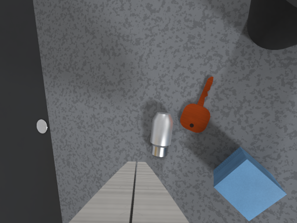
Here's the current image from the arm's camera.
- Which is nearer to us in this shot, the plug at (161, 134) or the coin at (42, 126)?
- The plug
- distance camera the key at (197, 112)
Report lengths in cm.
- 16.7 centimeters
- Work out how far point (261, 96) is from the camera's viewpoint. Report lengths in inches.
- 6.0 inches
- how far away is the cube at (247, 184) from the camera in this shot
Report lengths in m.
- 0.131 meters
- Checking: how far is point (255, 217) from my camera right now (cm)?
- 16.2 centimeters
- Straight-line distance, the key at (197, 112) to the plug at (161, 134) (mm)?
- 40 millimeters
